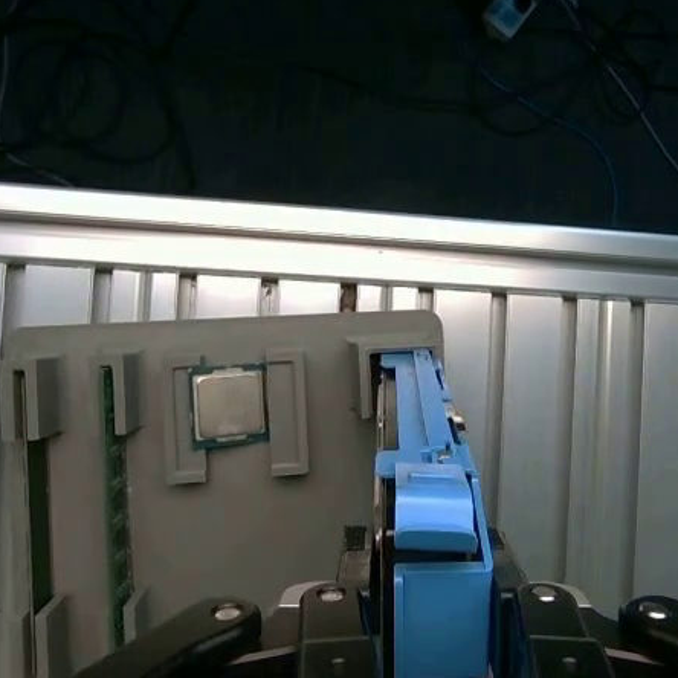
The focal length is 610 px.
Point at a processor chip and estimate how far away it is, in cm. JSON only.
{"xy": [228, 394], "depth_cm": 28.6}
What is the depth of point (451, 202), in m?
1.191
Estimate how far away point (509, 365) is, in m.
0.324
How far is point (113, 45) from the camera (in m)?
1.100
